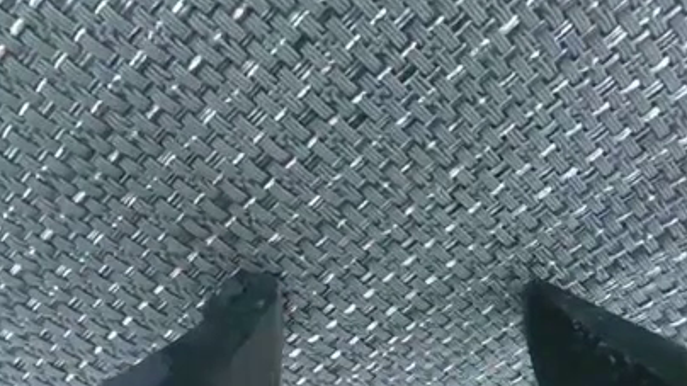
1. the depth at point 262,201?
11 centimetres
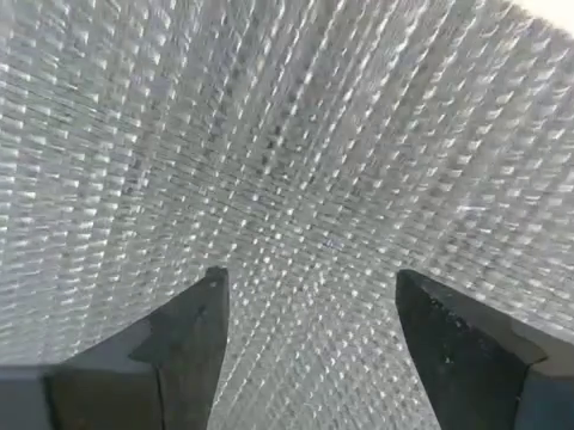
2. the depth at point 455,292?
9 centimetres
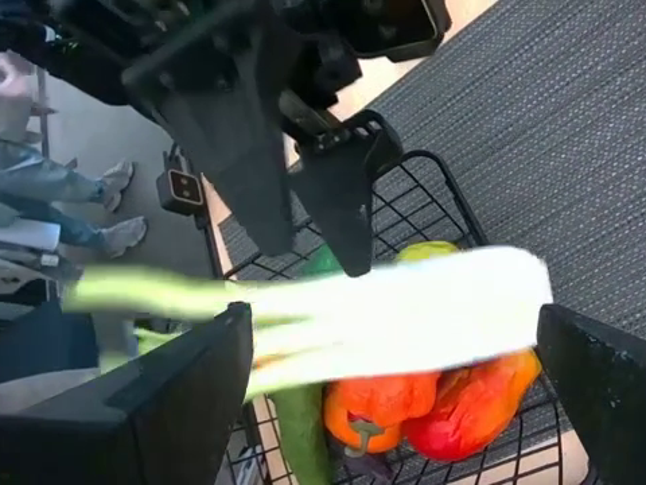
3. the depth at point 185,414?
7 centimetres
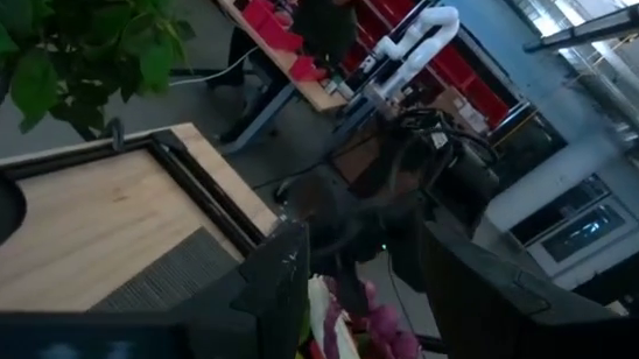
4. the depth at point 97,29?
27 centimetres
